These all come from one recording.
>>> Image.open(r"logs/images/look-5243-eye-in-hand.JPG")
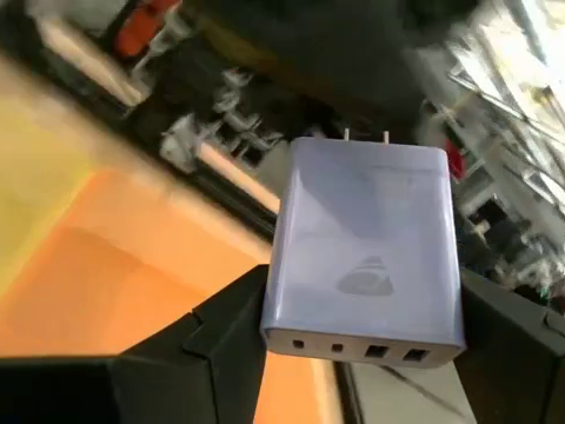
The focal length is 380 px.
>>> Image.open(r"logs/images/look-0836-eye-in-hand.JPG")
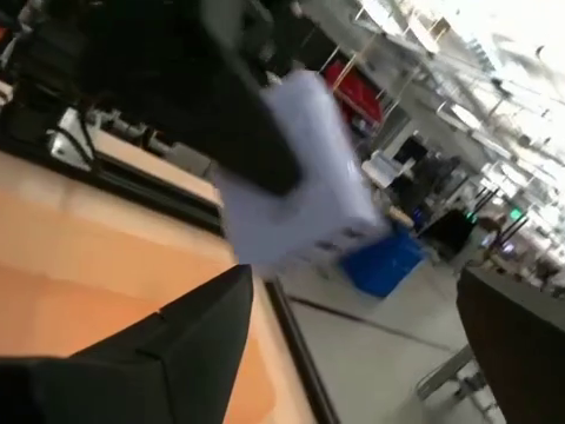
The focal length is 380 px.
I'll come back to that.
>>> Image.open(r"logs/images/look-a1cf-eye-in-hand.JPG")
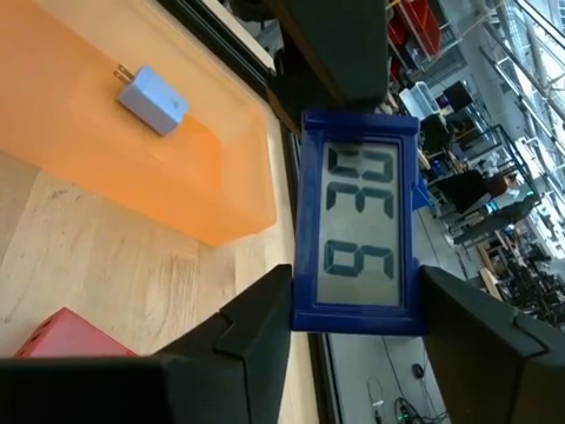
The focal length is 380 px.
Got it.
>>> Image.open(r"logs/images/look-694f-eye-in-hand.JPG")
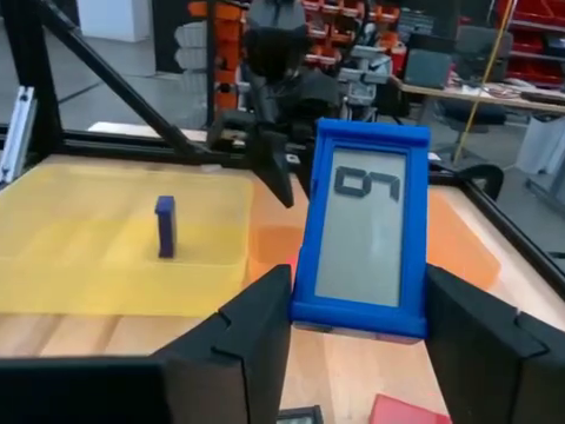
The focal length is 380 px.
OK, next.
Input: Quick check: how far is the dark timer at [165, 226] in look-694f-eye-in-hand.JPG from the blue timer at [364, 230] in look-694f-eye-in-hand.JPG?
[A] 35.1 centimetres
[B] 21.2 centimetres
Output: A
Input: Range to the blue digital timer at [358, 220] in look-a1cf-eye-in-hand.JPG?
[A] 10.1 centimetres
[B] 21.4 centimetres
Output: A
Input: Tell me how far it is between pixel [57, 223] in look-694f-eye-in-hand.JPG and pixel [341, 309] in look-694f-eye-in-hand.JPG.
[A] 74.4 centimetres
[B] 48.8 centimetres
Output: B
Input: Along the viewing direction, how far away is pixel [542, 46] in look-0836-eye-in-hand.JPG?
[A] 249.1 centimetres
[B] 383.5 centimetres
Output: B
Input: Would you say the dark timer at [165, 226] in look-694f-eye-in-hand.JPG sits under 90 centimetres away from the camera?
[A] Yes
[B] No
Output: A
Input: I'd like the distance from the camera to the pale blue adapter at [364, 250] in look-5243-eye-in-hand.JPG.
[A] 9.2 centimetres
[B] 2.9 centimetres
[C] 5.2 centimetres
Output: A
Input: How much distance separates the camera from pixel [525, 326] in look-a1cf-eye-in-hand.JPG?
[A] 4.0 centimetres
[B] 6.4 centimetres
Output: B
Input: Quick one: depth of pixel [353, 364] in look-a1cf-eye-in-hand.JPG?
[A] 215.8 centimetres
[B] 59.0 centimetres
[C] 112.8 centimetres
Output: A
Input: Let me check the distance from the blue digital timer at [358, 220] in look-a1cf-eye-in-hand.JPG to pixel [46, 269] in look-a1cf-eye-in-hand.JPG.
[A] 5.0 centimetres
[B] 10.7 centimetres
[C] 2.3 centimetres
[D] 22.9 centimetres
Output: D
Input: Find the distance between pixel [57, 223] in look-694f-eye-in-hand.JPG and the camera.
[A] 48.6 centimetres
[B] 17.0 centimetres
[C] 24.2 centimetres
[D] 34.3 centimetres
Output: A
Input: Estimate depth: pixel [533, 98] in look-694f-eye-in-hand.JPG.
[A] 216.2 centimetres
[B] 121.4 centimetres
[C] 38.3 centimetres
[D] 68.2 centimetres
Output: A
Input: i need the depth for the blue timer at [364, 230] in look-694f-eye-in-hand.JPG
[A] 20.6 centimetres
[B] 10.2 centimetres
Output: B
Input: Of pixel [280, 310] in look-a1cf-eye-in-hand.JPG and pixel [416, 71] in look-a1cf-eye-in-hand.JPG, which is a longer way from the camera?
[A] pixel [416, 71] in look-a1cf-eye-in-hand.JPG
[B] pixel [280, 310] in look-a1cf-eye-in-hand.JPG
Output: A
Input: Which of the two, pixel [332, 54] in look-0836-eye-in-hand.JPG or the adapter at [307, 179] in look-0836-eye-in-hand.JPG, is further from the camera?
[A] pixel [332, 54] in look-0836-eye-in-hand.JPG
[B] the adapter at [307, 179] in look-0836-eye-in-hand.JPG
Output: A
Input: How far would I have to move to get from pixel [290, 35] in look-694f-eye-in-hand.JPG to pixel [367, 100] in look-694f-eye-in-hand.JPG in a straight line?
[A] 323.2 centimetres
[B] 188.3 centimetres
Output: B
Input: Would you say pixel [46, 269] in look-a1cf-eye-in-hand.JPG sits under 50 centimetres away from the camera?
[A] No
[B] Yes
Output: B
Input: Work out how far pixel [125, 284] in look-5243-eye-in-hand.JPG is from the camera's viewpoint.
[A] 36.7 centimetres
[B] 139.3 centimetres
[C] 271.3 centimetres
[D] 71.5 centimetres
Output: A
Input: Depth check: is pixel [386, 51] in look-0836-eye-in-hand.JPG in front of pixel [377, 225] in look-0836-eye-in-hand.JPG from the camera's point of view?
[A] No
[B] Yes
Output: A
